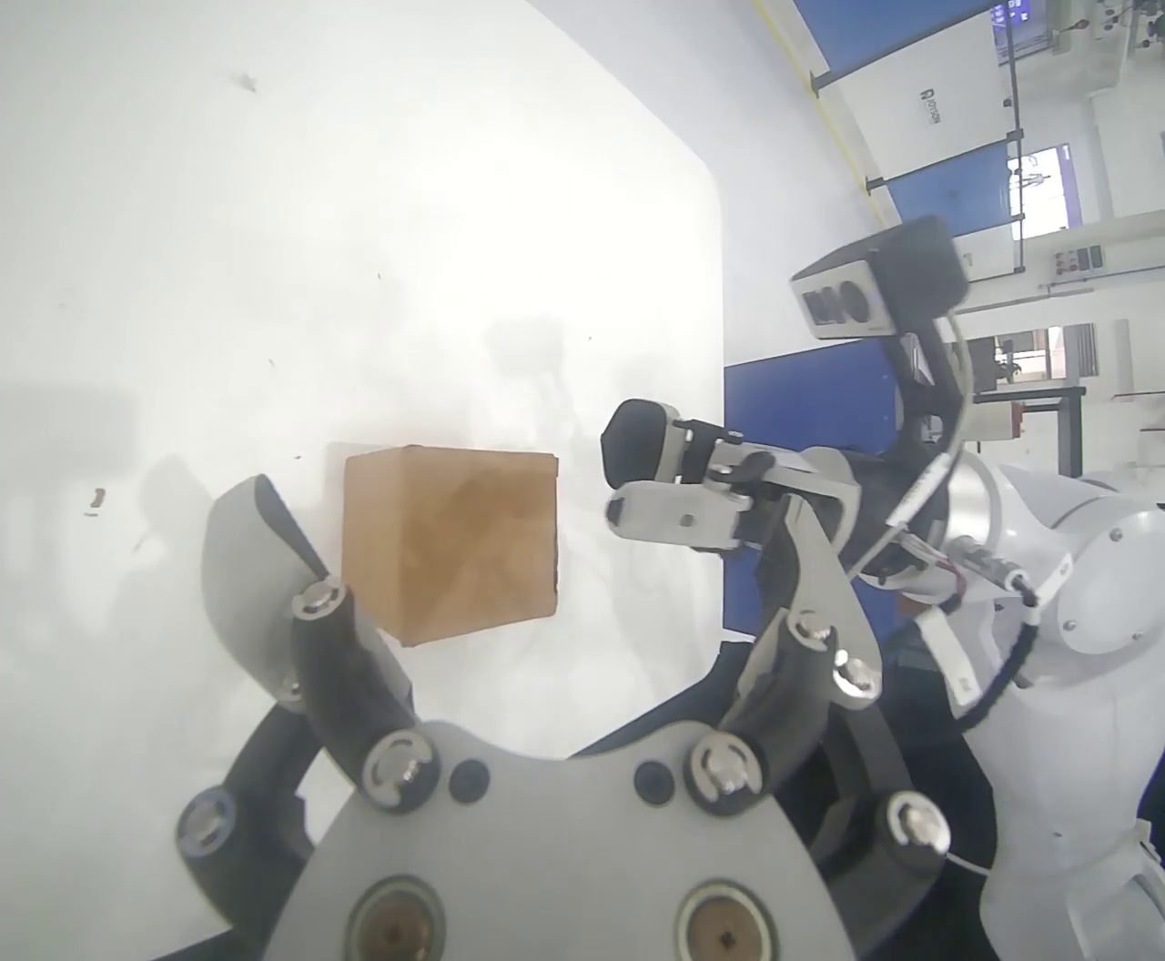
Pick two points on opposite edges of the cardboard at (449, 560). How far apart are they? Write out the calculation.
True span ≈ 7.7 cm
Opposite edges: (449, 449), (449, 636)
Span in the image = 636 - 449 = 187 px
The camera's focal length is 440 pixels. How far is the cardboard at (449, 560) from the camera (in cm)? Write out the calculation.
Depth = focal length * true span / span in the image = 440 * 7.7 / 187 = 18.1 cm
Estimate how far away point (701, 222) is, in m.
0.49
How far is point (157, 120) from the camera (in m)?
0.17
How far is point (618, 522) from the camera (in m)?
0.15
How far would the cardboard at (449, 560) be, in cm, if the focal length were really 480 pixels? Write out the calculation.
Depth = focal length * true span / span in the image = 480 * 7.7 / 187 = 19.8 cm
